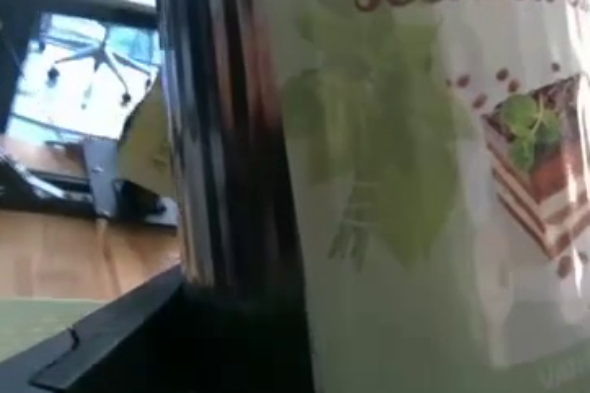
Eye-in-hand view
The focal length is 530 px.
- Find: distance between gripper tips and the silvery tin at [385, 170]. Measure in millimetres. Leave out the unit.
= 49
